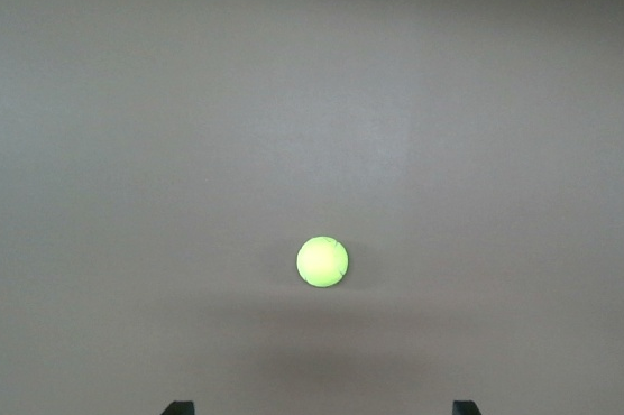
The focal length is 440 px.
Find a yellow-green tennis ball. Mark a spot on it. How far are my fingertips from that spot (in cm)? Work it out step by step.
Where the fingertips would meet: pixel (325, 408), depth ≈ 16.4 cm
Yellow-green tennis ball: pixel (322, 260), depth ≈ 55.0 cm
Forward = object depth − fingertip depth = 55.0 − 16.4 = 38.6 cm
Right of the fingertips ≈ -2.7 cm
Down from the fingertips ≈ -4.1 cm
Total distance = √(forward² + right² + down²) = √(38.6² + (-2.7)² + (-4.1)²) = 38.9 cm
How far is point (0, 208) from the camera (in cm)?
59.1
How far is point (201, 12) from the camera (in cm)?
57.1
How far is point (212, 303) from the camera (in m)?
0.604
